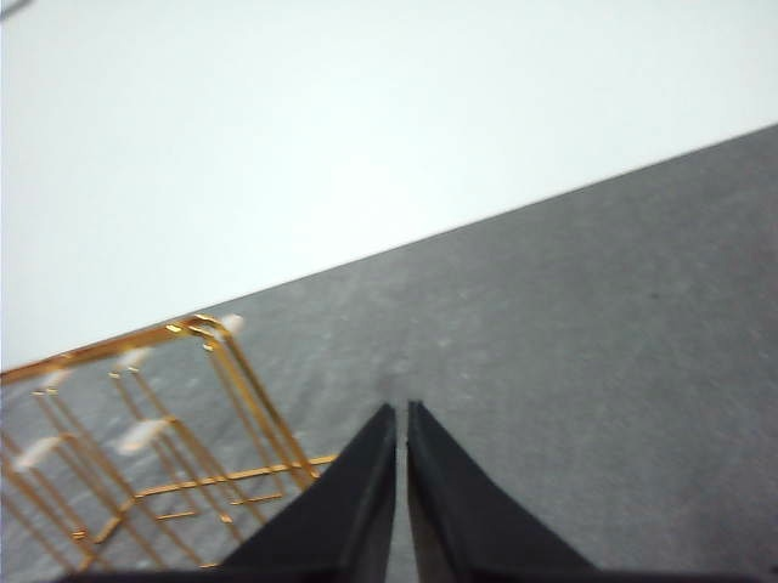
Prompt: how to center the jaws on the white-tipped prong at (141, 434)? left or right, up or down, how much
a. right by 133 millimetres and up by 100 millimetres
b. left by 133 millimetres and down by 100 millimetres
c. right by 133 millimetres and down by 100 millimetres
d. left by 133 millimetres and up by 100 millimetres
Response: b

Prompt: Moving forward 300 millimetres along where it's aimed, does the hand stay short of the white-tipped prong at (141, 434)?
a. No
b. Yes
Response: a

